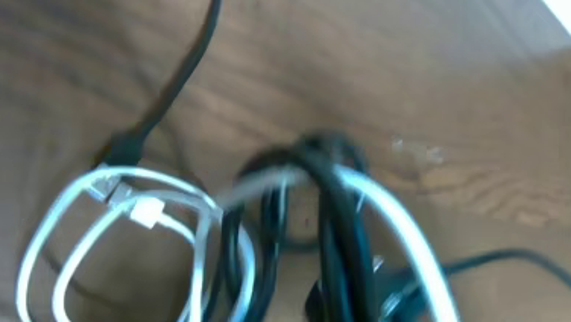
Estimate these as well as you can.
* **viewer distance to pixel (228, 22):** 32.0 cm
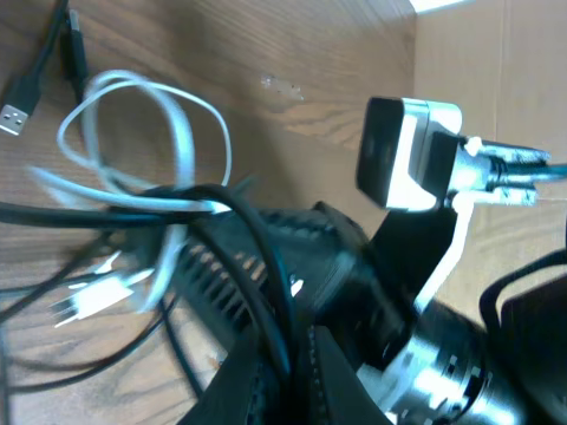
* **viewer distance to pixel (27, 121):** 22.6 cm
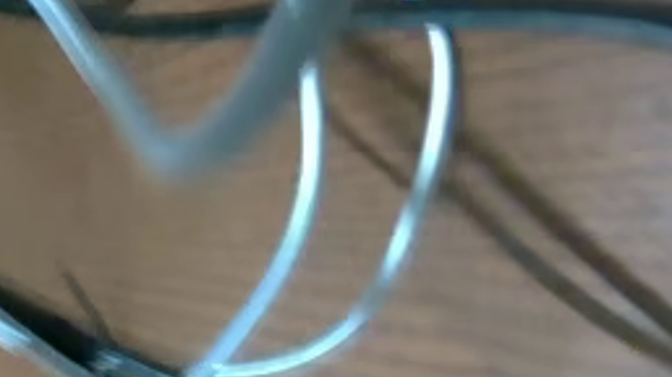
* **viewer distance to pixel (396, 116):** 15.7 cm
